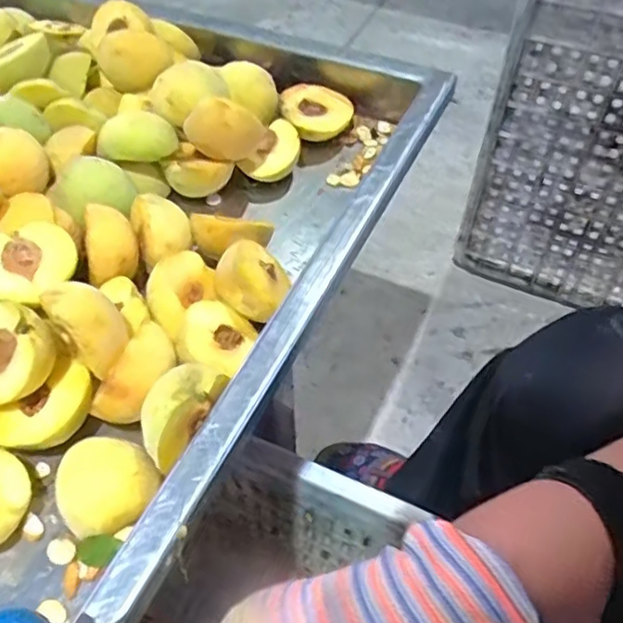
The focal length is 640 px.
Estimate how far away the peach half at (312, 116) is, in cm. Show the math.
Endpoints: (280, 112), (354, 112)
True size: about 6.5 cm
Size in pixels = 354 - 280 = 74 px
Distance = focal length * true size / size in pixels = 640 * 6.5 / 74 = 56.2 cm
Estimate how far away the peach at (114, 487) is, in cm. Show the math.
Endpoints: (54, 483), (160, 483)
True size: about 5.8 cm
Size in pixels = 160 - 54 = 106 px
Distance = focal length * true size / size in pixels = 640 * 5.8 / 106 = 35.0 cm
